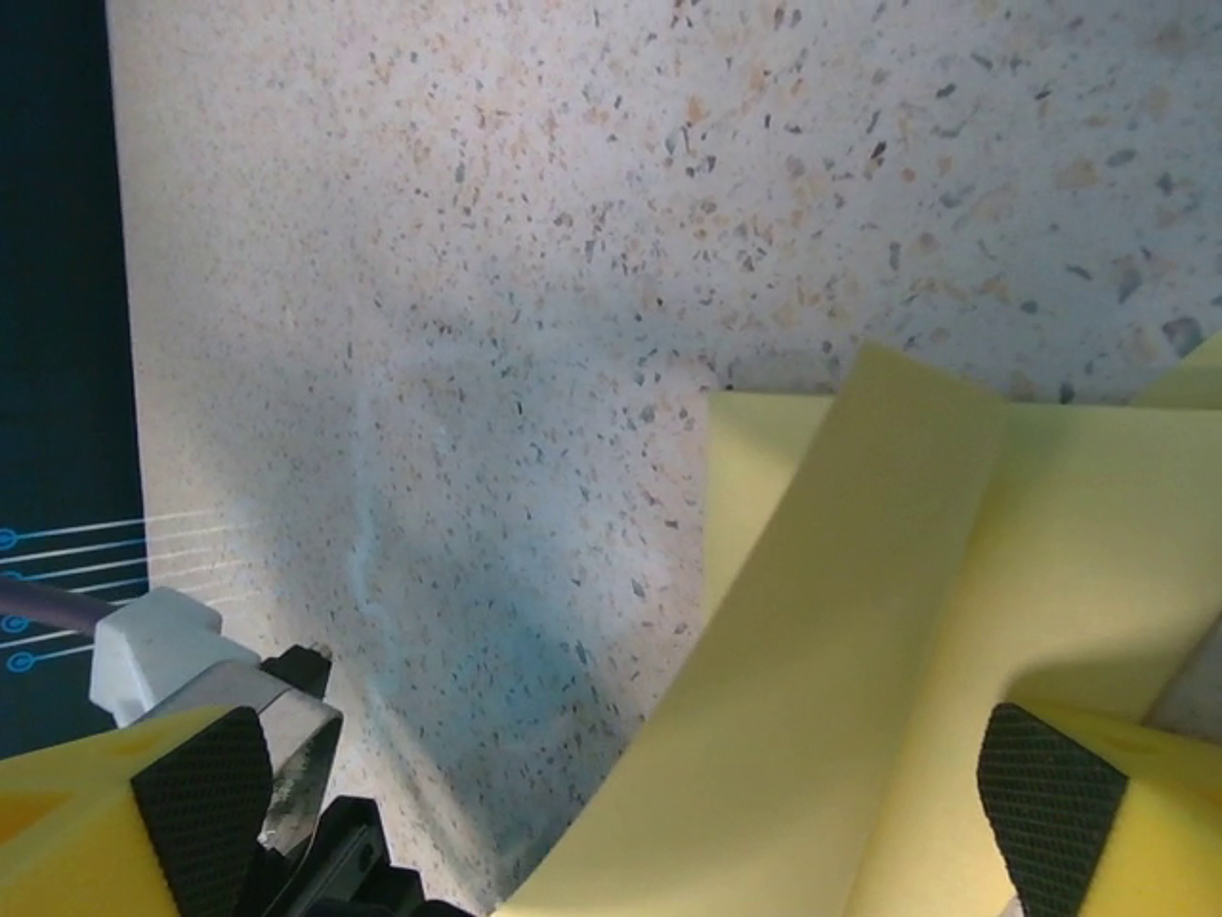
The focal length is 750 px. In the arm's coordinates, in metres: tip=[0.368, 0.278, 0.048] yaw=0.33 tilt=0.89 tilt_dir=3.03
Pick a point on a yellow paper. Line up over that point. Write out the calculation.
Yellow paper: pixel (821, 619)
Spot straight below the gripper: (812, 659)
Gap right in the image ≈ 0.016 m
Gap up in the image ≈ 0.016 m
Image right, in the arm's axes = (cos(yaw), sin(yaw)) = (cos(0.33), sin(0.33)) = (0.946, 0.324)
Image up, in the arm's axes = (-sin(yaw), cos(yaw)) = (-0.324, 0.946)
Move = gap right * image right + gap up * image up = 0.016 * (0.946, 0.324) + 0.016 * (-0.324, 0.946) = (0.010, 0.020) m
New position = tip + move = (0.368, 0.278) + (0.010, 0.020) = (0.378, 0.298) m
Distance to move = sqrt(0.010^2 + 0.020^2) = 0.022 m
Lined up already (within 0.02 m)? 0.022 >= 0.02, so no
